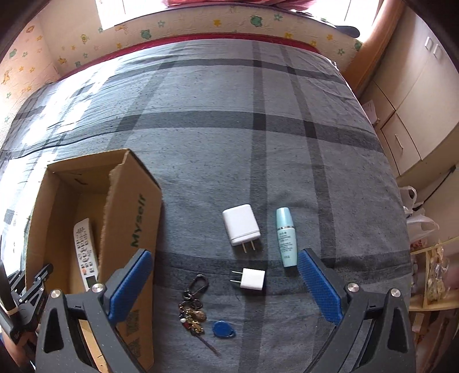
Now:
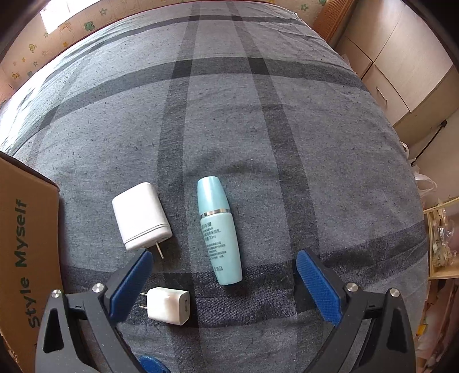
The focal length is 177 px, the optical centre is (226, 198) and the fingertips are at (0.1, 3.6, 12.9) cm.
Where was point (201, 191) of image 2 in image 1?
[279, 215]
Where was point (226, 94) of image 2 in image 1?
[291, 152]
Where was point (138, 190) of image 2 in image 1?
[243, 208]
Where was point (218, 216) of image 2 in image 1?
[289, 229]
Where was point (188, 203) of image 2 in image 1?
[268, 220]
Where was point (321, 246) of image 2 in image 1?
[336, 253]
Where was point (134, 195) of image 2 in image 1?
[241, 211]
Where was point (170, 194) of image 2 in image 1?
[258, 214]
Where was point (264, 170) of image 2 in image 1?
[310, 207]
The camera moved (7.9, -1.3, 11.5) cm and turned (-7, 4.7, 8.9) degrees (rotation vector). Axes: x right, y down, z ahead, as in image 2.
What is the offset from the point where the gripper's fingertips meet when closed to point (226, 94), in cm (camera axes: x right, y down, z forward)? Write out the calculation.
Same point in image 1: (291, 152)
Lens distortion: too large to triangulate
Depth ~ 19.1 cm
Right of the camera ~ 0.1 cm
Down from the camera ~ -12.9 cm
From the fingertips = (right, down, depth) - fingertips = (0.1, -12.9, 19.1) - (0.1, 3.6, 12.9) = (0.0, -16.5, 6.2) cm
Would closing now pinch that exact spot? no
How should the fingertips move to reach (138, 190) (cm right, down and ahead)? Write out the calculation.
Same point in image 1: (243, 208)
Lens distortion: too large to triangulate
Depth ~ 13.7 cm
Right of the camera ~ -7.4 cm
Down from the camera ~ -0.7 cm
From the fingertips = (right, down, depth) - fingertips = (-7.4, -0.7, 13.7) - (0.1, 3.6, 12.9) = (-7.5, -4.3, 0.8) cm
Would closing now pinch that exact spot? no
